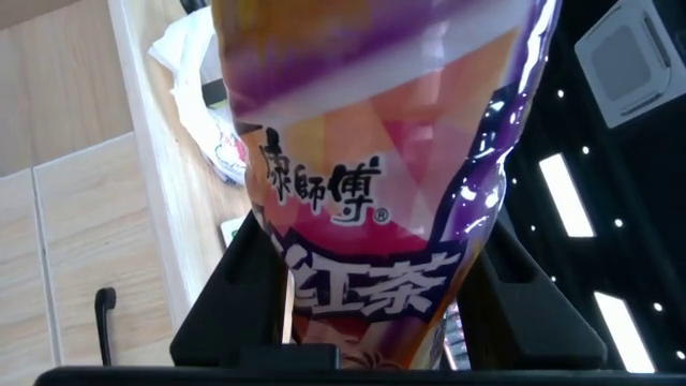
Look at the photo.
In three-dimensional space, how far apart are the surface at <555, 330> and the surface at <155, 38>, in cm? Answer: 56.8 cm
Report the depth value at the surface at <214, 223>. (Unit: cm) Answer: 46.4 cm
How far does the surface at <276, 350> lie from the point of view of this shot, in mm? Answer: 62 mm
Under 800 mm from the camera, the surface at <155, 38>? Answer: yes
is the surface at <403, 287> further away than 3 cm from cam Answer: yes
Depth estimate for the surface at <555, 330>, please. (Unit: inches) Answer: 2.7 in
